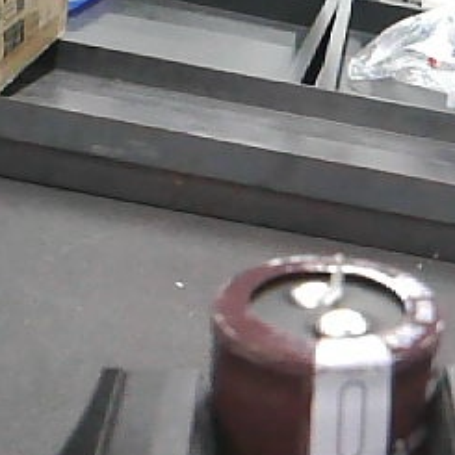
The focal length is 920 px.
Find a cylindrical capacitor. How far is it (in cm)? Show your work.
Location: (324, 340)
Endpoints: (218, 450), (422, 450)
Span in pixels = 422 − 218 = 204 px
True span ≈ 2.4 cm
Distance = focal length × true span / span in pixels = 920 × 2.4 / 204 = 10.8 cm
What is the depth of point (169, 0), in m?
1.75
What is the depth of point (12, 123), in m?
0.79
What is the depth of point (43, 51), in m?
1.00
